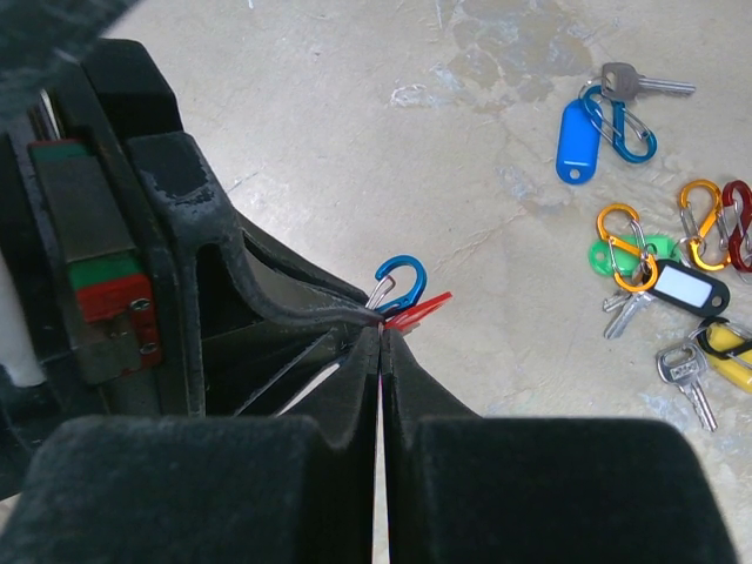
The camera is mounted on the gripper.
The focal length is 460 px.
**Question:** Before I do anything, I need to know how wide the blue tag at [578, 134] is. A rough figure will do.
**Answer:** ~2 centimeters

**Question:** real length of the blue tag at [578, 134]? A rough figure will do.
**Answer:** ~4 centimeters

